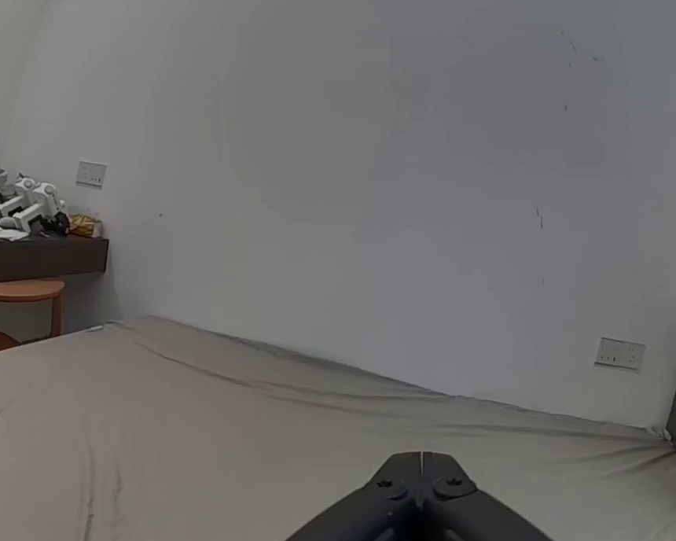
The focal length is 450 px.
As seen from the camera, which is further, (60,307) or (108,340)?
(60,307)

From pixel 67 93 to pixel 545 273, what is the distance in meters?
2.193

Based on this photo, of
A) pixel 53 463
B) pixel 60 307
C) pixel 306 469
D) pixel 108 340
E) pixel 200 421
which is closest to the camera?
pixel 53 463

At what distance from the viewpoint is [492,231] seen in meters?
1.374

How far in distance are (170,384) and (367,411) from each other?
0.542 metres

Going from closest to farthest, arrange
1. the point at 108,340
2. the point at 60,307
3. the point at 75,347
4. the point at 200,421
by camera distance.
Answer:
the point at 200,421
the point at 75,347
the point at 108,340
the point at 60,307

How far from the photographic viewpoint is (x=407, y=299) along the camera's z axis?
4.776 feet

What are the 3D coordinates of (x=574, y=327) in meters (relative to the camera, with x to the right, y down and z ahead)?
(0.774, 0.193, 1.320)

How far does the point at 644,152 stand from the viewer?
4.014 feet

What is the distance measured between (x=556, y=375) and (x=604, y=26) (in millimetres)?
1263

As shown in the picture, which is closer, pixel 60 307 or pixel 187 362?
pixel 187 362

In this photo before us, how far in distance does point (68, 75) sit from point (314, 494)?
2.095 m

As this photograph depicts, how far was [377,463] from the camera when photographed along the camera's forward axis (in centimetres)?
92.2

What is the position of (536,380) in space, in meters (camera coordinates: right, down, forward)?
(0.656, 0.374, 1.360)

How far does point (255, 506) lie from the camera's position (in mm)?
709

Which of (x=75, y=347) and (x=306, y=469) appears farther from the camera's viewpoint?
(x=75, y=347)

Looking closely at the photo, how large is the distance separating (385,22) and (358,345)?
44.93 inches

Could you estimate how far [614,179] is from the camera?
1.259 meters

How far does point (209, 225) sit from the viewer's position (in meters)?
1.626

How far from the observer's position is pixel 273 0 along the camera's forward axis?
60.04 inches

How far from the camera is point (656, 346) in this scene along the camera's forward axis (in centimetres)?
124.5

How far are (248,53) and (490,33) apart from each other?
891 millimetres

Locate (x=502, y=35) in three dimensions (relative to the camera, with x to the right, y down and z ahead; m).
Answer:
(0.538, -0.818, 1.324)
